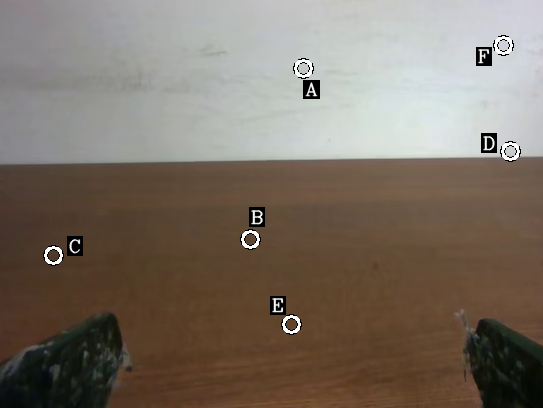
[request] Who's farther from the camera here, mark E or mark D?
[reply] Mark D
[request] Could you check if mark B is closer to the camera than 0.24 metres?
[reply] No
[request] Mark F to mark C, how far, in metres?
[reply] 0.689 metres
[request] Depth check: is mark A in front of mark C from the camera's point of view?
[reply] No
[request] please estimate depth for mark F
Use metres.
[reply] 0.552 metres
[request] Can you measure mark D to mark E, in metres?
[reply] 0.575 metres
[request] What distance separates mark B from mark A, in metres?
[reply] 0.294 metres
